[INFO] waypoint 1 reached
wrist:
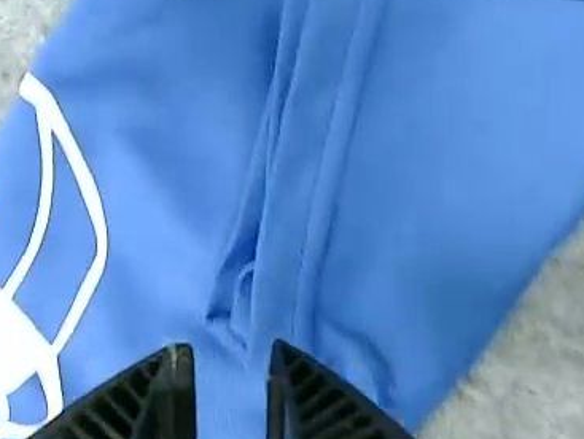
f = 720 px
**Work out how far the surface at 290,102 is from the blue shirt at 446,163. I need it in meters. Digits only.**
0.044

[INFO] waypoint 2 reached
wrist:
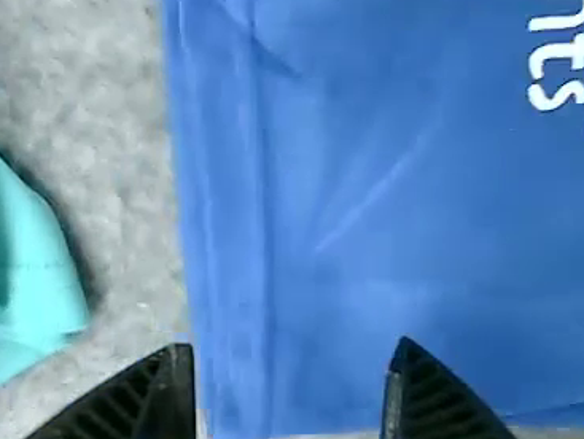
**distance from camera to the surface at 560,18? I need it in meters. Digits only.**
0.176

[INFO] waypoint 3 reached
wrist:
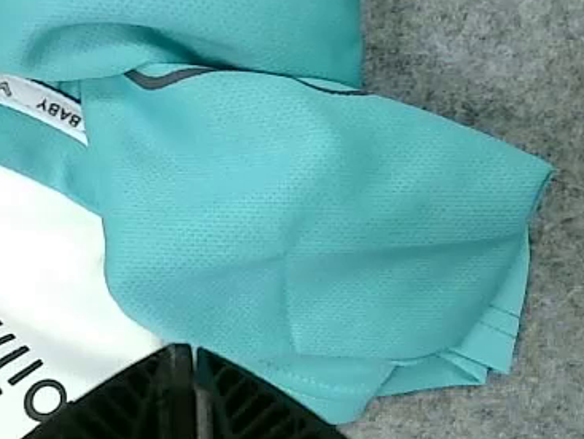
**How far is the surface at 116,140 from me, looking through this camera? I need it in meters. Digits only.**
0.201

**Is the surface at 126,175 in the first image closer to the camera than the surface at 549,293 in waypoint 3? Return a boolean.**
True

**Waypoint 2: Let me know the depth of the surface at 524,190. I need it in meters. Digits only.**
0.192

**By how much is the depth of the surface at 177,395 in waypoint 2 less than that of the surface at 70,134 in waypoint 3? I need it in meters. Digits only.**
0.098

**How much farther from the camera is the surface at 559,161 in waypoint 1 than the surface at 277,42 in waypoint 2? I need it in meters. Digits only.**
0.026

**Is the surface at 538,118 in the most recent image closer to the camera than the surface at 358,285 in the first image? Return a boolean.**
False

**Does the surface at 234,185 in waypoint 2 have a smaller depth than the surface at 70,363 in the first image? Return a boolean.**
True

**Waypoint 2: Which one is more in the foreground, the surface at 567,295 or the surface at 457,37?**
surface at 457,37

